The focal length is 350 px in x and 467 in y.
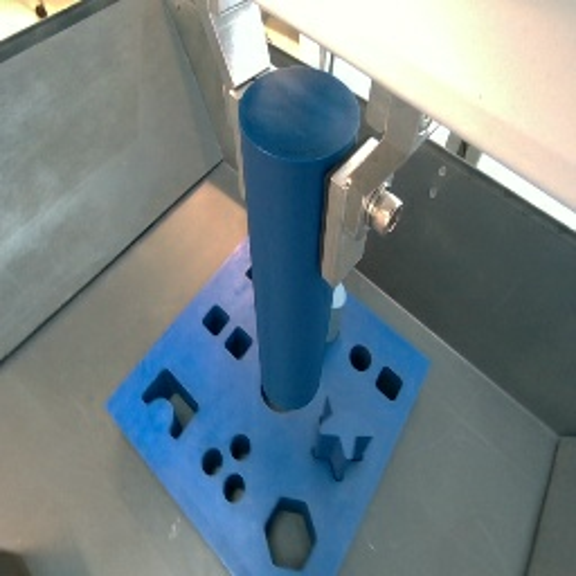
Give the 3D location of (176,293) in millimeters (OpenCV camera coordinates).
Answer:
(-133, 6, 446)

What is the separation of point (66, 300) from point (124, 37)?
278 millimetres

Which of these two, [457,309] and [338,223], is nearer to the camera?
[338,223]

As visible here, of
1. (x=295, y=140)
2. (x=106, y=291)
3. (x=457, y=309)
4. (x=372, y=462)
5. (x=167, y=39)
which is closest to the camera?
(x=295, y=140)

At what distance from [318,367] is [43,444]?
1.068 feet

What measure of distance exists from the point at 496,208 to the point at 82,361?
1.505 feet

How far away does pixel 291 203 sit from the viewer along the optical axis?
4.57 inches

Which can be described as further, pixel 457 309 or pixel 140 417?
pixel 457 309

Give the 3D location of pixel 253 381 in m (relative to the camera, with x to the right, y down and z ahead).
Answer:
(-0.028, 0.069, 0.344)

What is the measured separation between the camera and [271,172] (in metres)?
0.110

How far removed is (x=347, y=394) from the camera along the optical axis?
340 millimetres

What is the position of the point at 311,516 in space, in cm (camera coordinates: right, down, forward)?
(2.5, 14.4, 29.4)

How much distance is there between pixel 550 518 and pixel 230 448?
306 mm

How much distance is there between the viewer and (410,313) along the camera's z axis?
1.444 feet

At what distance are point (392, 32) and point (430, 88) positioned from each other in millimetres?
12

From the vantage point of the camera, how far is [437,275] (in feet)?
1.311

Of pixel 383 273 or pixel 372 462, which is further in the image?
pixel 383 273

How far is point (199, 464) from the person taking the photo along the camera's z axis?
0.309 meters

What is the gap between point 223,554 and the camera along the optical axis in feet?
0.919

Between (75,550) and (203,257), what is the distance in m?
0.274

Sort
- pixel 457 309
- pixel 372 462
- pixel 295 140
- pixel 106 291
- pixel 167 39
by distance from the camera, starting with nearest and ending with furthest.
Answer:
1. pixel 295 140
2. pixel 372 462
3. pixel 457 309
4. pixel 106 291
5. pixel 167 39

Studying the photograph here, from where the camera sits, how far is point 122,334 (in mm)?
419

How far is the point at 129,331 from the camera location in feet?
1.381
